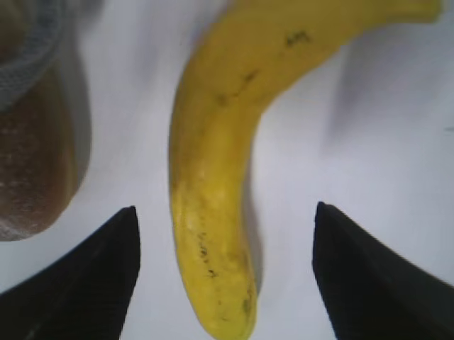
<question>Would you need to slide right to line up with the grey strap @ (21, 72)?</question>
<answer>No</answer>
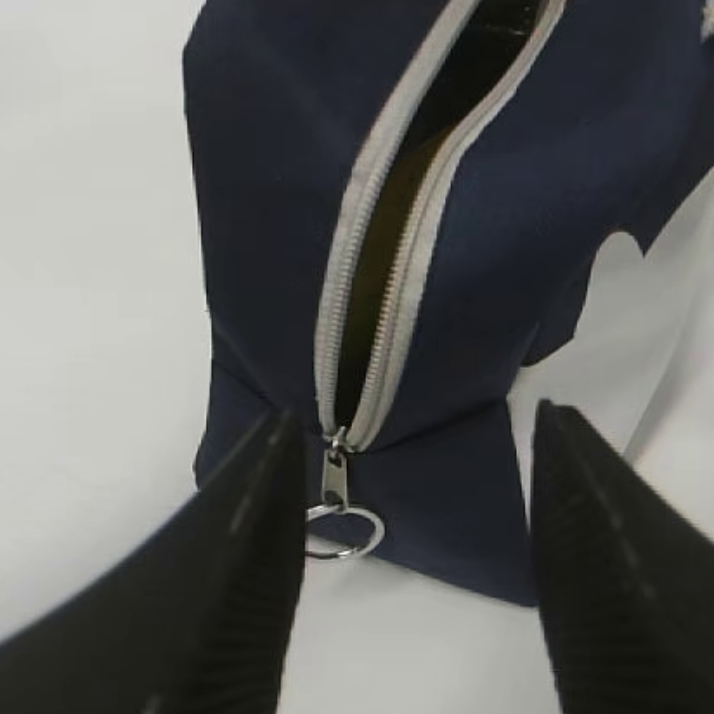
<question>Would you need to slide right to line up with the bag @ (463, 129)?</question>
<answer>Yes</answer>
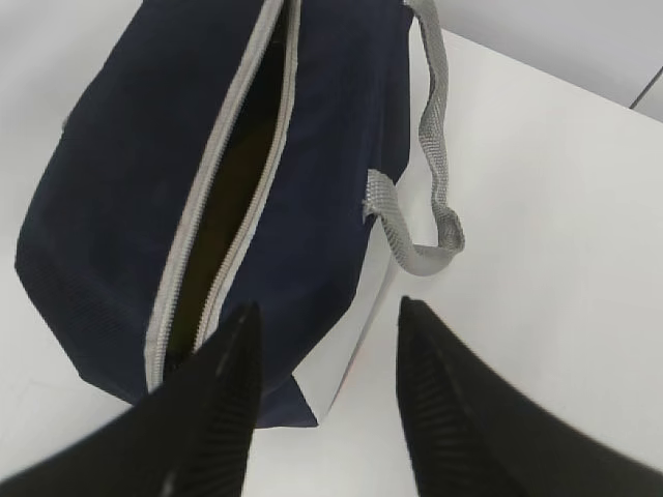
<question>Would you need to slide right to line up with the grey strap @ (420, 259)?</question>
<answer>Yes</answer>
